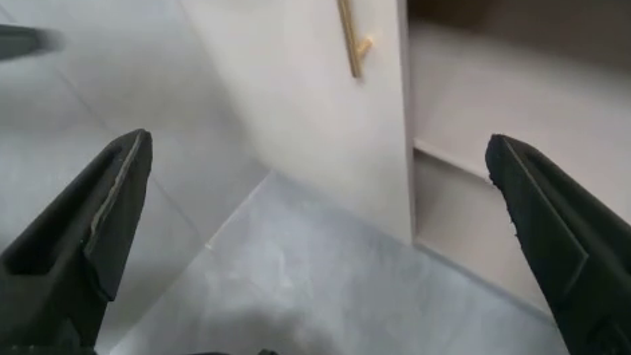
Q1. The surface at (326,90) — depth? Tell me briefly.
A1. The distance between the lens and the surface at (326,90) is 0.593 m.

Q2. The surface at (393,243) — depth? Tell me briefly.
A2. The distance between the lens and the surface at (393,243) is 0.943 m.

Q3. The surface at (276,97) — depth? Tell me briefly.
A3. The distance between the lens and the surface at (276,97) is 0.712 m.

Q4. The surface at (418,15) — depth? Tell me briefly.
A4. The distance between the lens and the surface at (418,15) is 0.705 m.

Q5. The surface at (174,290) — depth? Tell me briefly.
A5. The distance between the lens and the surface at (174,290) is 1.016 m.

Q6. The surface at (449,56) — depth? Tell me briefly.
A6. The distance between the lens and the surface at (449,56) is 0.654 m.

